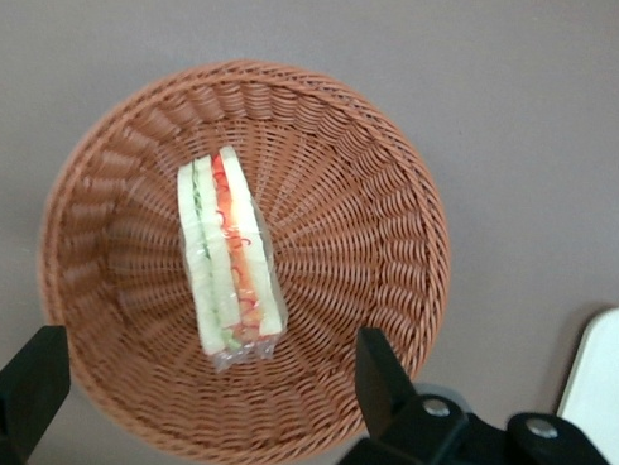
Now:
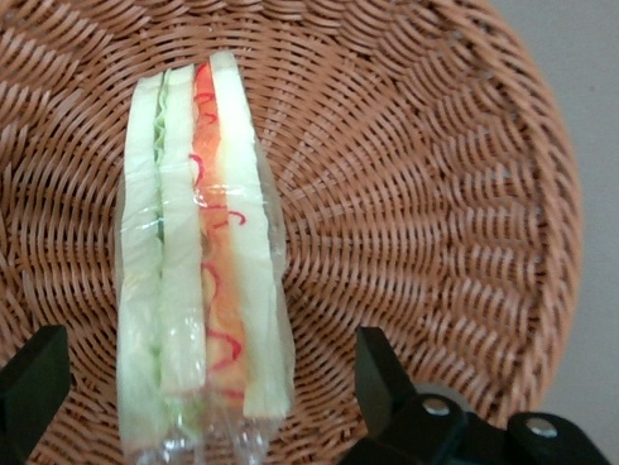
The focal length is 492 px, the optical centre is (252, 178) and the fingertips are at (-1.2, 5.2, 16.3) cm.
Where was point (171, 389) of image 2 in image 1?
[225, 326]
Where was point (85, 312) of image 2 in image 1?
[160, 312]
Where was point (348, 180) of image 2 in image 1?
[310, 211]
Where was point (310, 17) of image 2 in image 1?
[275, 116]
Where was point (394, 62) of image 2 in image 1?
[329, 137]
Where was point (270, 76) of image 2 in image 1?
[256, 154]
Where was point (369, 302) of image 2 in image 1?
[335, 284]
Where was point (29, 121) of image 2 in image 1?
[114, 199]
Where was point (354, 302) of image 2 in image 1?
[326, 285]
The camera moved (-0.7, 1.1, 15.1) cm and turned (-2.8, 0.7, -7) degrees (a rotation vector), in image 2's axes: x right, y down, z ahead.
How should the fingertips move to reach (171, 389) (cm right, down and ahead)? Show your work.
Match in image 1: (225, 326)
Lens distortion: small
Corrected for the turn = (225, 326) rotated by (2.8, -0.7, 7) degrees = (203, 296)
Shift in y = 296 - 389 = -93 px
Pixels from centre = 296 - 178 = 118 px
Depth = (focal length · move down - pixels from centre · move ahead) / shift = (492 · 1.1 - 118 · 15.1) / (-93) = (541.2 - 1781.8) / (-93) = -1240.6 / (-93) = 13.3 cm
Right of the camera = (x - centre x) · depth / focal length = (171 - 252) · 13.3 / 492 = -2.2 cm
Down from the camera = (y - centre y) · depth / focal length = (389 - 178) · 13.3 / 492 = 5.7 cm
Offset = (right, down, depth) - fingertips = (-2.2, 5.7, 13.3) - (-1.2, 5.2, 16.3) = (-1.0, 0.5, -3.0) cm
Would the fingertips close on that exact spot? maybe
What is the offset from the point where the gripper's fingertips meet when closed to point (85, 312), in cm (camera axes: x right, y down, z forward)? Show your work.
Match in image 1: (160, 312)
Lens distortion: small
Corrected for the turn = (160, 312) rotated by (2.8, -0.7, 7) degrees = (141, 274)
Shift in x = 141 - 85 = 56 px
Pixels from centre = 141 - 252 = -111 px
Depth = (focal length · move right - pixels from centre · move ahead) / shift = (492 · (-0.7) - (-111) · 15.1) / 56 = (-344.4 - (-1676.1)) / 56 = 1331.7 / 56 = 23.8 cm
Right of the camera = (x - centre x) · depth / focal length = (85 - 252) · 23.8 / 492 = -8.1 cm
Down from the camera = (y - centre y) · depth / focal length = (312 - 178) · 23.8 / 492 = 6.5 cm
Offset = (right, down, depth) - fingertips = (-8.1, 6.5, 23.8) - (-1.2, 5.2, 16.3) = (-6.9, 1.3, 7.5) cm
Would the fingertips close on that exact spot? no
